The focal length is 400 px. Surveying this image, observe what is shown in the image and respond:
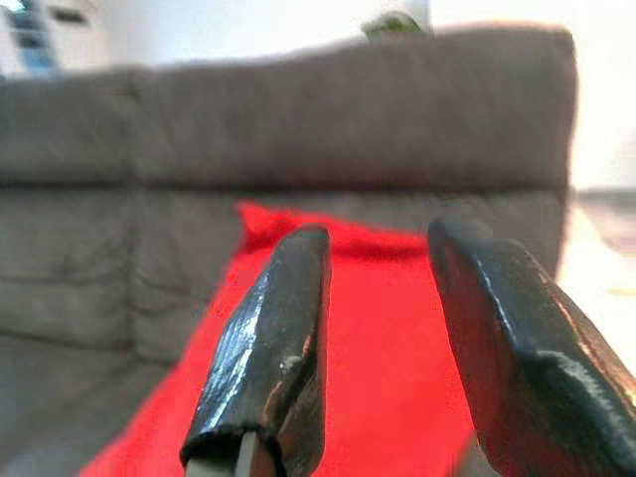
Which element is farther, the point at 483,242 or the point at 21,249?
the point at 21,249

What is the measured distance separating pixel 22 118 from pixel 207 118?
448mm

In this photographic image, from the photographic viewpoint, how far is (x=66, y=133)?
0.749 meters

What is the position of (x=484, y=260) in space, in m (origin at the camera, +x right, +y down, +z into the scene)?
(0.029, 0.005, 0.069)

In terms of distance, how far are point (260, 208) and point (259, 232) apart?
3.6 cm

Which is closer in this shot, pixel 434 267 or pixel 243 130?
pixel 434 267

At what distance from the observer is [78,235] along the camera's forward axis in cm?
76.2

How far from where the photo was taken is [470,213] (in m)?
0.498

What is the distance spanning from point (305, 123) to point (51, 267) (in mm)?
592

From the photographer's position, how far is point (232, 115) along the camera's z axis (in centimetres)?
55.4

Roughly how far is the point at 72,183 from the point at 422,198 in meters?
0.665

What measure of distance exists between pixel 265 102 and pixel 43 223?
545 millimetres

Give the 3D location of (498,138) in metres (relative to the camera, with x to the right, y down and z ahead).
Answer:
(0.215, -0.114, 0.480)

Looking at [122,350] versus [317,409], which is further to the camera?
[122,350]

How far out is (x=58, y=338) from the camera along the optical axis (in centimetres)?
77.0

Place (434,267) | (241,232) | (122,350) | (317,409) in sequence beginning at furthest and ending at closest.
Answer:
1. (122,350)
2. (241,232)
3. (434,267)
4. (317,409)

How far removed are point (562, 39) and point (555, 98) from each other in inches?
2.94

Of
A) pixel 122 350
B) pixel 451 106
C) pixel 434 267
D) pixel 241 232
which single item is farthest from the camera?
pixel 122 350

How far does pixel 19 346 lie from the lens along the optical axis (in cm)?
76.9

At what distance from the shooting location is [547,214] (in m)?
0.516

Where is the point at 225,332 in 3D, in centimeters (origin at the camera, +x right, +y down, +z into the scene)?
(-1.5, 1.5, 6.3)

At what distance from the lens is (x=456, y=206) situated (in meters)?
0.506

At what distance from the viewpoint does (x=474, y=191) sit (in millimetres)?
504
